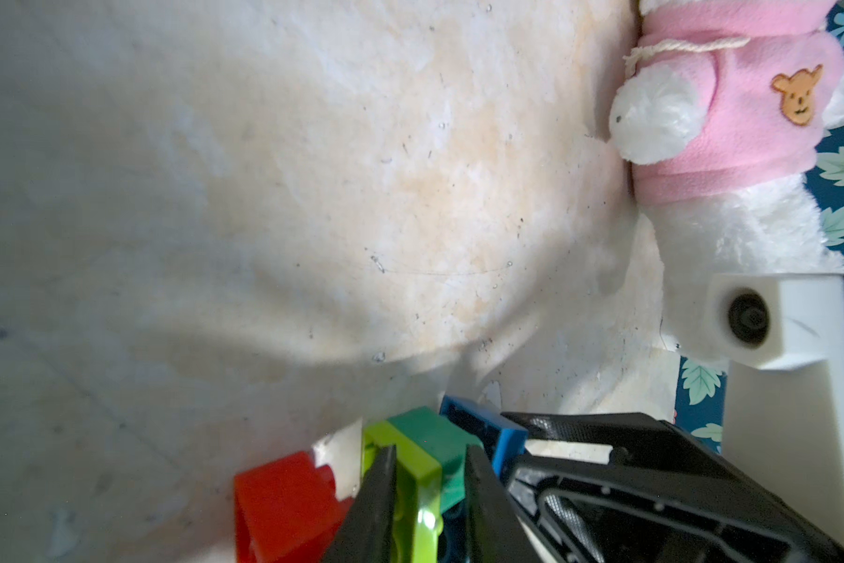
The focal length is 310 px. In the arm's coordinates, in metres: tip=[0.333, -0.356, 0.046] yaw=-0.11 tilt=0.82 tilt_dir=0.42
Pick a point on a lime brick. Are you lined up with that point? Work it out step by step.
Lime brick: at (413, 467)
Going straight down, the gripper lands at: (434, 461)
Gap right in the image ≈ -0.008 m
Gap up in the image ≈ 0.001 m
Image right, in the arm's axes = (cos(yaw), sin(yaw)) = (cos(-0.11), sin(-0.11)) = (0.994, -0.110)
Image up, in the arm's axes = (-sin(yaw), cos(yaw)) = (0.110, 0.994)
Move = gap right × image right + gap up × image up = -0.008 × (0.994, -0.110) + 0.001 × (0.110, 0.994) = (-0.008, 0.002) m
Target = tip + move = (0.333, -0.356) + (-0.008, 0.002) = (0.325, -0.354) m
Distance to move = √((-0.008)² + 0.002²) = 0.008 m
Lined up (within 0.02 m)? 0.008 < 0.02, so yes
